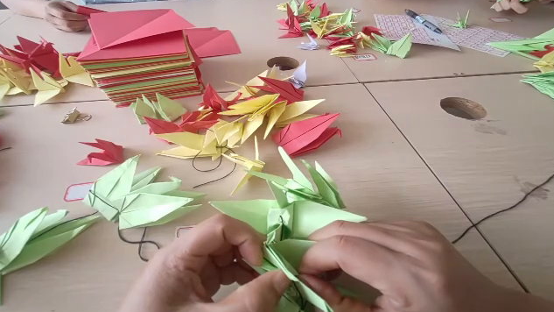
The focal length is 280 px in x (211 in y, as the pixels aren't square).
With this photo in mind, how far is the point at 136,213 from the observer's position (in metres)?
0.24

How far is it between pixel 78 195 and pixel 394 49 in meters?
0.53

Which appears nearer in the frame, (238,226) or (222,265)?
(238,226)

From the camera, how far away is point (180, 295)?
0.502ft

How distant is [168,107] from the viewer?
1.098 feet

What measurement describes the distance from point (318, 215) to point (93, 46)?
1.138 ft

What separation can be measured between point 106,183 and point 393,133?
1.063 ft

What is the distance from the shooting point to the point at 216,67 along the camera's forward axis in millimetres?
429

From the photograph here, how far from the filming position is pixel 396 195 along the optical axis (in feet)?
0.96

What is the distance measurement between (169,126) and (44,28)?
666mm

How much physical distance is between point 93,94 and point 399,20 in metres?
0.63

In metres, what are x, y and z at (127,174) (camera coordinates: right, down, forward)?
(-0.141, 0.023, 0.251)

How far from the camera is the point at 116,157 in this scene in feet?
0.94

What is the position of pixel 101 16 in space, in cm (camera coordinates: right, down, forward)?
(-25.3, -26.4, 33.6)

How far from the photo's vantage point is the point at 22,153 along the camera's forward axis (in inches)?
11.90

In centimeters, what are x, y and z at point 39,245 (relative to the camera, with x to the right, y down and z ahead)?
(-20.0, 10.0, 22.7)

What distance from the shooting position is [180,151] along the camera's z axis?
0.29 metres

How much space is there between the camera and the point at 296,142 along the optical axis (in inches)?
12.19

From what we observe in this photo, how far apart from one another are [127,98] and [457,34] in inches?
24.56
